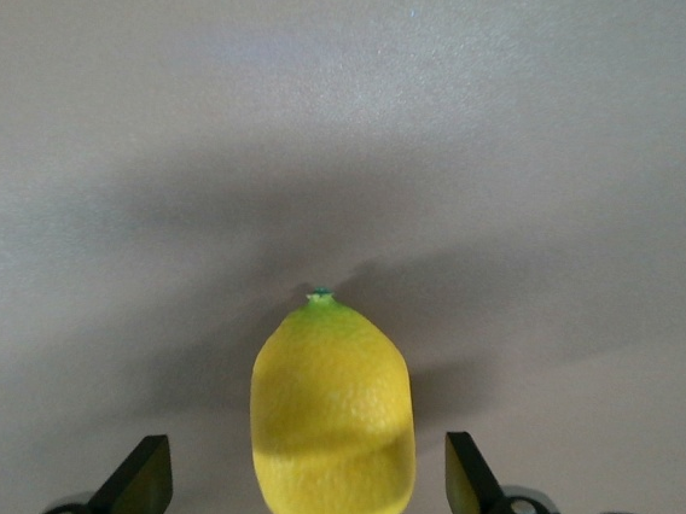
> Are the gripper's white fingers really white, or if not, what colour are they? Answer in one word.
Black
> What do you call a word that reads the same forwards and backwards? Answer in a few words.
A palindrome
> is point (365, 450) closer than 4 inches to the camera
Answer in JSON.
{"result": false}
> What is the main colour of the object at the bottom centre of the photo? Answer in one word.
Yellow
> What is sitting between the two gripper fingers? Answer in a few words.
A lemon
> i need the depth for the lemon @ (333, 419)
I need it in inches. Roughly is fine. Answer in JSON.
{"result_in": 6}
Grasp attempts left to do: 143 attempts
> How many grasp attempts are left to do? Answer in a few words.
143 attempts
